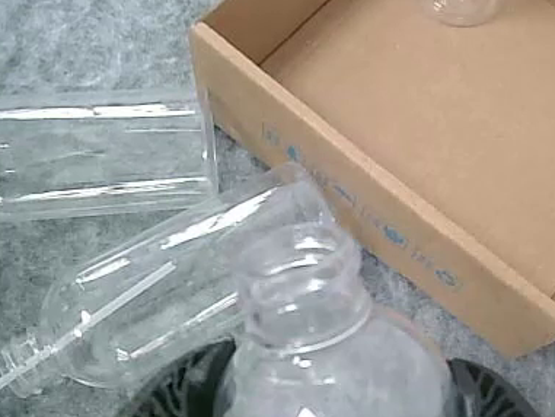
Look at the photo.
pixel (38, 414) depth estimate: 0.22 m
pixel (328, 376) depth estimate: 0.12 m
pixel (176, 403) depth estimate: 0.11 m
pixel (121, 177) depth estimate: 0.26 m
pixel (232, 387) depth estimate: 0.12 m
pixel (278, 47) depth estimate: 0.29 m
